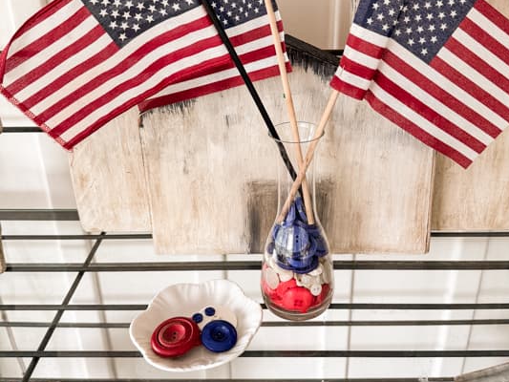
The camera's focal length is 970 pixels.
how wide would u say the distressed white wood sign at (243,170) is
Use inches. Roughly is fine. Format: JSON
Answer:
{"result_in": 8}
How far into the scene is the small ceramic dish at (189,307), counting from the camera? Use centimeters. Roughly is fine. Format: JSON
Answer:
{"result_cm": 74}
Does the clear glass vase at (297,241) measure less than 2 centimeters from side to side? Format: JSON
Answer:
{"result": false}
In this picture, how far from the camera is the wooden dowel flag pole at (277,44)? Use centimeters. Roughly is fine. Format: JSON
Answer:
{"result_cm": 66}
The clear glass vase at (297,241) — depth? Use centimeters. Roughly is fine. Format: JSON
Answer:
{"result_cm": 69}
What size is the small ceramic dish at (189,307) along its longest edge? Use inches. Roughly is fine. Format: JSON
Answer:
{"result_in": 4}
